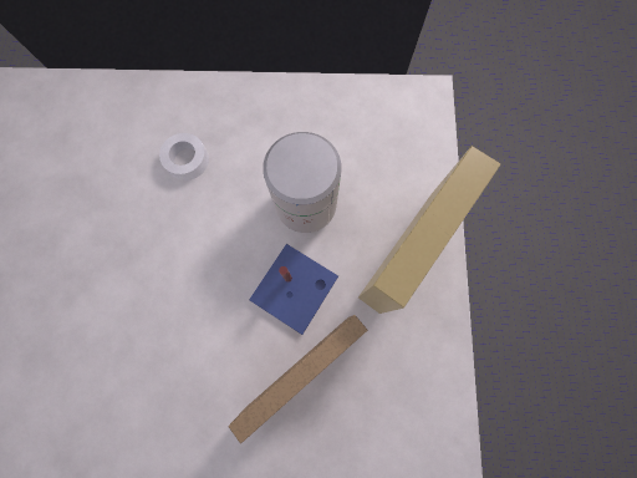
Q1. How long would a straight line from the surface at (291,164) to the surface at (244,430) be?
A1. 9.3 inches.

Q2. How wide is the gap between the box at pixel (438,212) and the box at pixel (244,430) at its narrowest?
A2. 1.0 inches.

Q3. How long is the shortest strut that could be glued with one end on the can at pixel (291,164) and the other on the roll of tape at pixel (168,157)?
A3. 3.8 inches.

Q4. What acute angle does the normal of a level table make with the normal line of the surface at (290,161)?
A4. 0°.

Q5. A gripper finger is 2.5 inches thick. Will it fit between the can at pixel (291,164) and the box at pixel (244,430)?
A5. Yes.

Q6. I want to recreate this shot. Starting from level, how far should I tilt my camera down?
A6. 76°.

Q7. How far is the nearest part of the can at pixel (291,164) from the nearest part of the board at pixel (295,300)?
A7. 0.7 inches.

